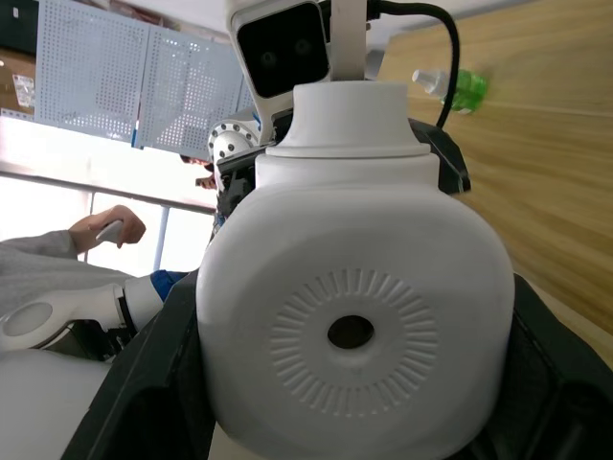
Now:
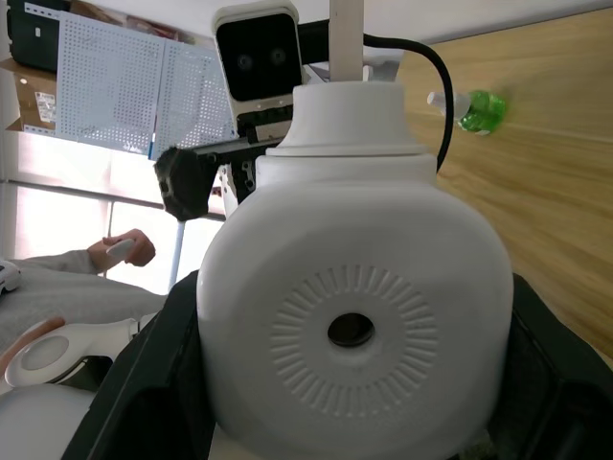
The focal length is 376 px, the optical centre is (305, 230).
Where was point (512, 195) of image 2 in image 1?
[492, 169]
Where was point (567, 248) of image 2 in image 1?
[542, 216]
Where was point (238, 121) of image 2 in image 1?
moved
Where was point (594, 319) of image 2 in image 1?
[565, 280]
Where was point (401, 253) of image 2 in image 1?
moved
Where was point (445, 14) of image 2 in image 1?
out of view
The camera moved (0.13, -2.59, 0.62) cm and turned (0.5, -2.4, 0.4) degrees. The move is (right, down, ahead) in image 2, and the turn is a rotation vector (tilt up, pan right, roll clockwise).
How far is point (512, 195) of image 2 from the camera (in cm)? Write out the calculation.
Same point in image 1: (492, 169)
Lens distortion: small
Without the rotation = (492, 169) rotated by (-0.5, 2.4, -0.4) degrees = (511, 170)
Disparity in y = 170 - 195 = -25 px
Pixels from centre = 170 - 230 = -60 px
Depth = (focal length * move down - pixels from centre * move ahead) / disparity = (376 * (-2.59) - (-60) * 0.62) / (-25) = (-973.84 - (-37.2)) / (-25) = -936.64 / (-25) = 37.5 cm
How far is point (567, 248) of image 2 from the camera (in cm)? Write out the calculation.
Same point in image 1: (542, 216)
Lens distortion: small
Without the rotation = (542, 216) rotated by (-0.5, 2.4, -0.4) degrees = (564, 217)
Disparity in y = 217 - 248 = -31 px
Pixels from centre = 217 - 230 = -13 px
Depth = (focal length * move down - pixels from centre * move ahead) / disparity = (376 * (-2.59) - (-13) * 0.62) / (-31) = (-973.84 - (-8.06)) / (-31) = -965.78 / (-31) = 31.2 cm
